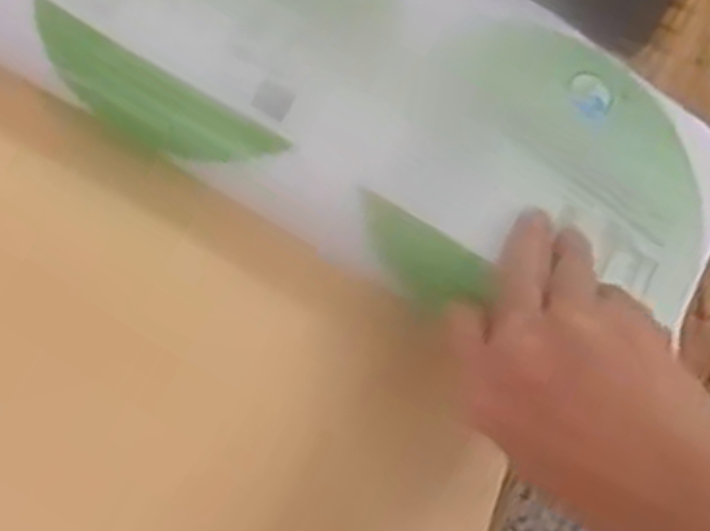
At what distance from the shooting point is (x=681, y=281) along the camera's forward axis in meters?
0.52

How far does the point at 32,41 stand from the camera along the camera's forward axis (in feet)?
1.58

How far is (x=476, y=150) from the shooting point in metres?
0.52

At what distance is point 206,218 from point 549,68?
16.9cm

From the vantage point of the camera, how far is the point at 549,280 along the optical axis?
1.488ft

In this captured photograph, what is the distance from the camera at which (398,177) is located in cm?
49.3

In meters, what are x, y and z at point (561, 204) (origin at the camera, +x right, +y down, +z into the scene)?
(0.086, -0.027, 0.518)

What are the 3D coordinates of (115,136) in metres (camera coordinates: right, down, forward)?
(-0.098, -0.053, 0.484)

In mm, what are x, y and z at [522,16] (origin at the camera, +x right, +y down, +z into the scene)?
(75, -112, 541)

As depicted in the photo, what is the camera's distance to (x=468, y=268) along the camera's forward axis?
48.0 cm

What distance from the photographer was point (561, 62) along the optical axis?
1.763 feet

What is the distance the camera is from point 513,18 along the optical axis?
0.54 metres

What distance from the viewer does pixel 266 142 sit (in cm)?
48.9
